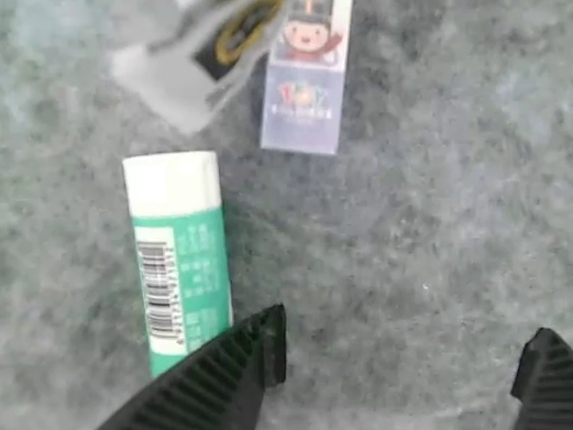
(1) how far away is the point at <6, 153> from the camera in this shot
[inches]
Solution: 4.7in
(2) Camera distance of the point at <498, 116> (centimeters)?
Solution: 11.7cm
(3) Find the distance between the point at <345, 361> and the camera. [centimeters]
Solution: 12.8cm
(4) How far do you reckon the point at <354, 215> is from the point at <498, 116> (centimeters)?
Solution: 4.3cm
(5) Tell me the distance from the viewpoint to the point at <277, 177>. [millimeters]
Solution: 121mm
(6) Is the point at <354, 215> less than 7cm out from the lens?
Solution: no
